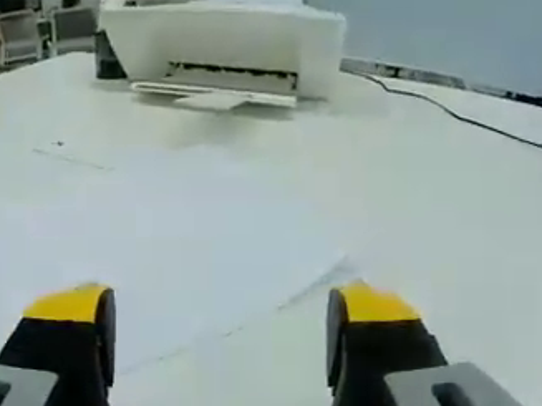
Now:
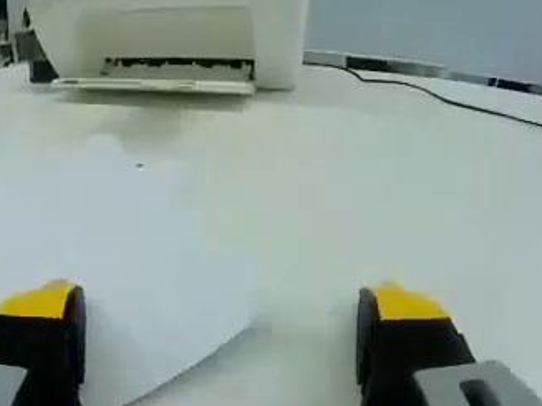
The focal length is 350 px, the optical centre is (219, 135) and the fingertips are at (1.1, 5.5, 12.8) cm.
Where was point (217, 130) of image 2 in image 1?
[265, 137]
